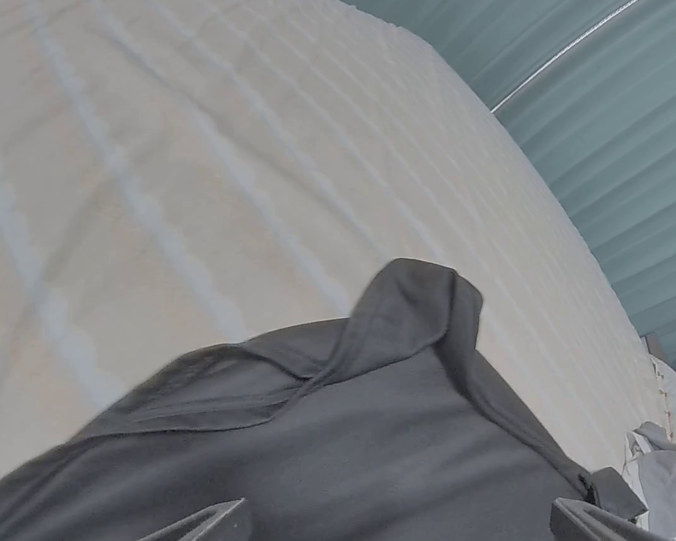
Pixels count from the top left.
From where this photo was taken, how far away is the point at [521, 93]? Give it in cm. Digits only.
122.9

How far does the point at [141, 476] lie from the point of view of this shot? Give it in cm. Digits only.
11.8

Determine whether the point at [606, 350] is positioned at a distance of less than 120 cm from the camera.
yes

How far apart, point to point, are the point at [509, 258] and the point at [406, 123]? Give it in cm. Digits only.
25.9

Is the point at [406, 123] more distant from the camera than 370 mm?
yes

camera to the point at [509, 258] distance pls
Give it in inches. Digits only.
17.8

